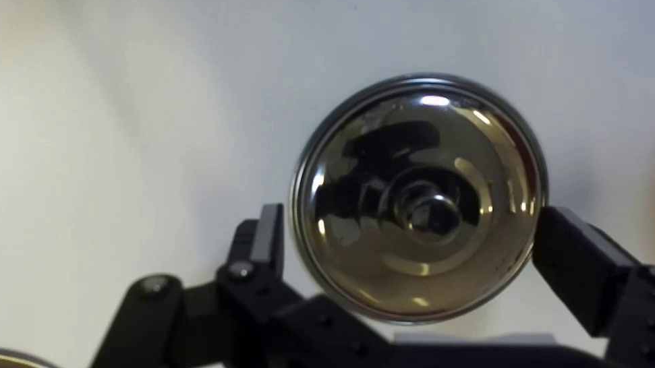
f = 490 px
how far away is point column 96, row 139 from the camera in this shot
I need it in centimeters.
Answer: 17.0
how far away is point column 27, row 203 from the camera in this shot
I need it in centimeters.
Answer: 17.3
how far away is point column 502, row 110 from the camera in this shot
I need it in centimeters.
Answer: 17.3
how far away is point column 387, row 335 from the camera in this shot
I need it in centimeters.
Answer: 19.3
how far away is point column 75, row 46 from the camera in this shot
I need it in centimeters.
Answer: 16.2
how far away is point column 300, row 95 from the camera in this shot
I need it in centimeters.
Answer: 17.0
